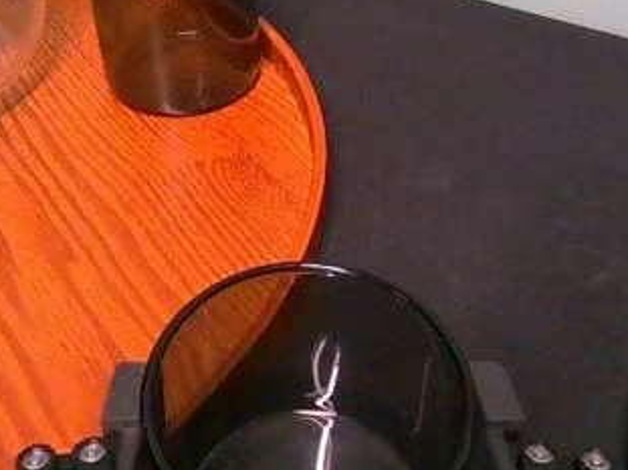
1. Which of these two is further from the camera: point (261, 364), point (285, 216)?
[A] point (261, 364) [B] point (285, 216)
B
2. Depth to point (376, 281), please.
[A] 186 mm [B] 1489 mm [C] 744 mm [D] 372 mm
A
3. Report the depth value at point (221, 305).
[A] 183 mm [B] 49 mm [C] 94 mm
A
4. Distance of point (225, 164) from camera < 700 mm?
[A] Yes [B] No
A
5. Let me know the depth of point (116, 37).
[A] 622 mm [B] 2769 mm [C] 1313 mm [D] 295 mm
D
